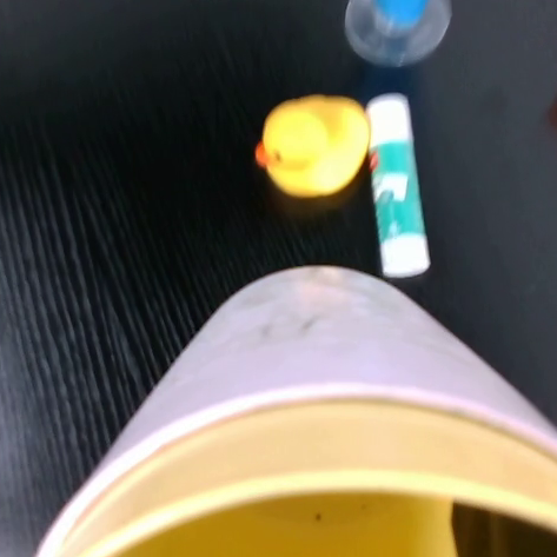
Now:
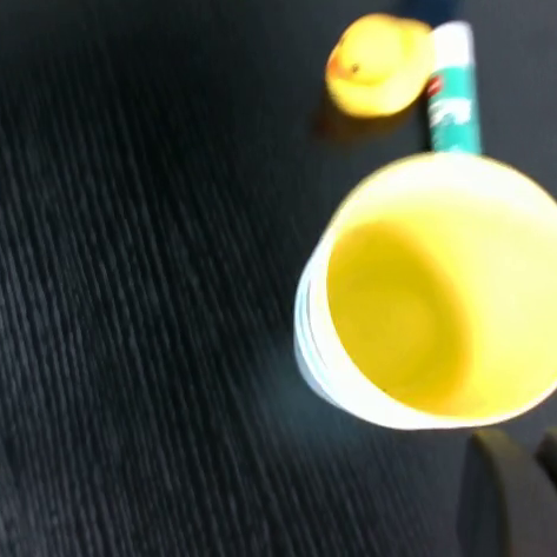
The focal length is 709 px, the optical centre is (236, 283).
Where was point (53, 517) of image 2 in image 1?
out of view
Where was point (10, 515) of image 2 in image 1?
out of view
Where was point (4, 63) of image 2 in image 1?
out of view
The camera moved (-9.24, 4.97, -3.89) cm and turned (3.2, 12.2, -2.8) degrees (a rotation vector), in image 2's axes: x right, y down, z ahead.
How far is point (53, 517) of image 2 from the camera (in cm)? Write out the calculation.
In image 1: out of view, so can't triangulate
Estimated depth: about 30.1 cm
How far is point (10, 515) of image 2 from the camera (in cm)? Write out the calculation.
In image 1: out of view, so can't triangulate
Estimated depth: about 30.0 cm
